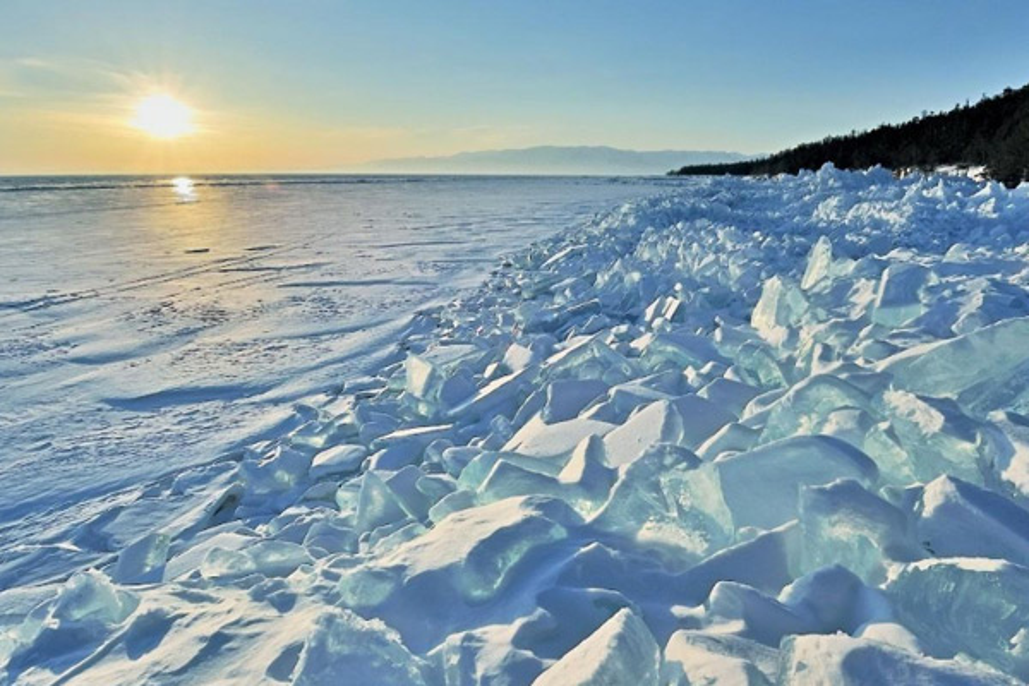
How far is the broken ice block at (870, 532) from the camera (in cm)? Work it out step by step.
Edges: (801, 554), (927, 554)
Actual size ≈ 26.5 cm
Size in the image = 927 - 801 = 126 px
Focal length ≈ 680 px
Depth = focal length · actual size / size in the image = 680 · 26.5 / 126 = 143.0 cm
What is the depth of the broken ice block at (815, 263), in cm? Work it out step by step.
Edges: (825, 236), (808, 289)
Actual size ≈ 37.1 cm
Size in the image = √((825 - 808)² + (289 - 236)²) = 56 px
Depth = focal length · actual size / size in the image = 680 · 37.1 / 56 = 450.5 cm
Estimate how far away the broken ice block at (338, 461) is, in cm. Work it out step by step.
Edges: (310, 466), (367, 454)
Actual size ≈ 26.1 cm
Size in the image = √((367 - 310)² + (466 - 454)²) = 58 px
Depth = focal length · actual size / size in the image = 680 · 26.1 / 58 = 306.0 cm
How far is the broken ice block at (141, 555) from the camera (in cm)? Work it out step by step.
Edges: (113, 579), (170, 537)
Actual size ≈ 24.0 cm
Size in the image = √((170 - 113)² + (579 - 537)²) = 71 px
Depth = focal length · actual size / size in the image = 680 · 24.0 / 71 = 229.9 cm
